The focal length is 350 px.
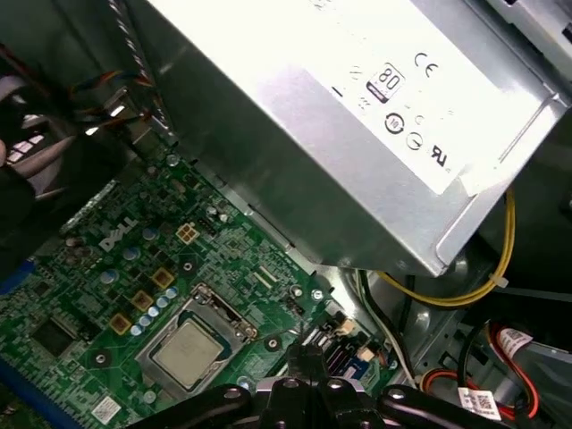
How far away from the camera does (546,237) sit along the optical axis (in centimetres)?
21.1

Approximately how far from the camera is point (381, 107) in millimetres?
107

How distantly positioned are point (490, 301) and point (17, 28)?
299 mm

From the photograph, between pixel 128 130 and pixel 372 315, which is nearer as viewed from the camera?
pixel 128 130

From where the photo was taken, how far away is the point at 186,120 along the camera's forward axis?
185mm

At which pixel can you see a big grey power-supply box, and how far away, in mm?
(357,134), 105 mm

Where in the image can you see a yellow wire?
(463,301)

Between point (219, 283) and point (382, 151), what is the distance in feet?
0.521

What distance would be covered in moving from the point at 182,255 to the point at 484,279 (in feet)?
0.745

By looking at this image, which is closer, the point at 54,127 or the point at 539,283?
the point at 54,127

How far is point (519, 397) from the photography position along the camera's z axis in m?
0.268

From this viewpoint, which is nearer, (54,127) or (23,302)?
(54,127)

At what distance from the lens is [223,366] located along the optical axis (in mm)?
223

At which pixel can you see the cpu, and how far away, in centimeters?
(186, 349), 21.9 centimeters

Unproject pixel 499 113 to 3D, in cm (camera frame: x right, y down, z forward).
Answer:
(7.0, -3.5, 11.5)

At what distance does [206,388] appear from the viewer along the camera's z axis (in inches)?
8.69

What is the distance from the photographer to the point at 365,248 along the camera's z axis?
0.444 feet

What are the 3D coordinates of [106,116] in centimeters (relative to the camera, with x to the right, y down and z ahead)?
(-9.6, -5.5, 18.8)

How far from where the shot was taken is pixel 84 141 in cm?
14.7

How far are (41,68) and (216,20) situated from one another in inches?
3.39
